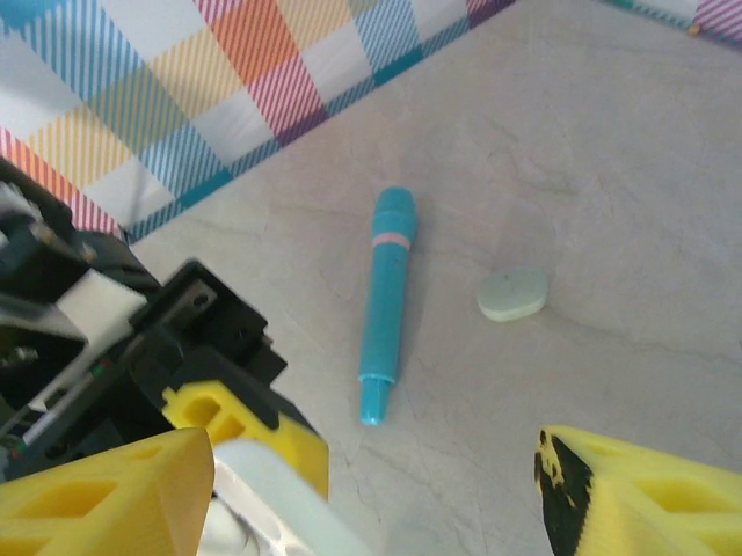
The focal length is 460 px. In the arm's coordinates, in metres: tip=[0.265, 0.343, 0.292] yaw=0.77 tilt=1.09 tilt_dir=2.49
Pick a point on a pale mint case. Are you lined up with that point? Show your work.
Pale mint case: pixel (514, 293)
Going straight down, the gripper lands at: (483, 554)
Error right in the picture ≈ 0.054 m
Error up in the picture ≈ 0.184 m
Picture right, in the arm's axes = (cos(yaw), sin(yaw)) = (cos(0.77), sin(0.77)) = (0.718, 0.696)
Picture up, in the arm's axes = (-sin(yaw), cos(yaw)) = (-0.696, 0.718)
Move = error right × picture right + error up × picture up = 0.054 × (0.718, 0.696) + 0.184 × (-0.696, 0.718) = (-0.089, 0.170) m
New position = tip + move = (0.265, 0.343) + (-0.089, 0.170) = (0.176, 0.513) m
Distance to move = √((-0.089)² + 0.170²) = 0.192 m
Lined up (within 0.02 m)? 0.192 ≥ 0.02, so no
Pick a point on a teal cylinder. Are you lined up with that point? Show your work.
Teal cylinder: pixel (388, 301)
Going straight down, the gripper lands at: (483, 554)
Error right in the picture ≈ -0.053 m
Error up in the picture ≈ 0.196 m
Picture right, in the arm's axes = (cos(yaw), sin(yaw)) = (cos(0.77), sin(0.77)) = (0.718, 0.696)
Picture up, in the arm's axes = (-sin(yaw), cos(yaw)) = (-0.696, 0.718)
Move = error right × picture right + error up × picture up = -0.053 × (0.718, 0.696) + 0.196 × (-0.696, 0.718) = (-0.174, 0.104) m
New position = tip + move = (0.265, 0.343) + (-0.174, 0.104) = (0.091, 0.447) m
Distance to move = √((-0.174)² + 0.104²) = 0.203 m
Lined up (within 0.02 m)? 0.203 ≥ 0.02, so no
